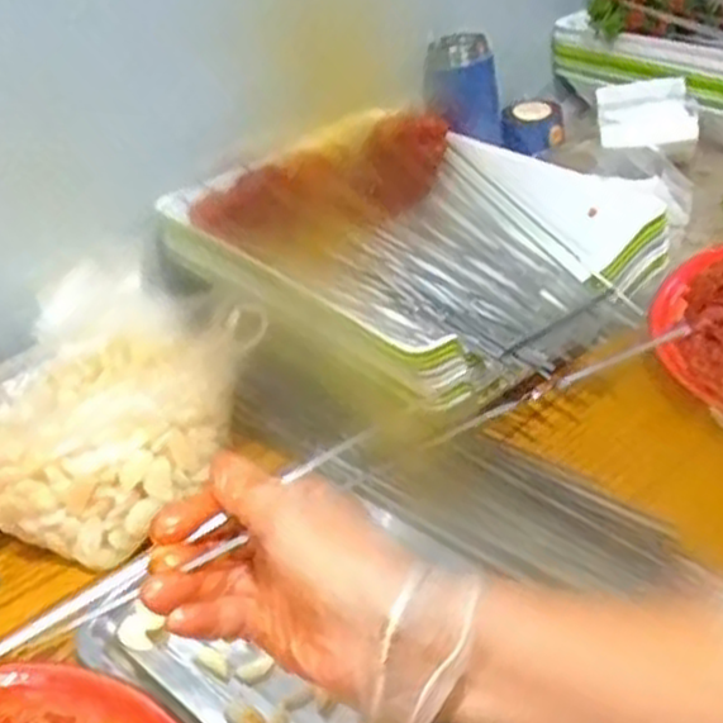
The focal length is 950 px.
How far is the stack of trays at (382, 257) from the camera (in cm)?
79.8
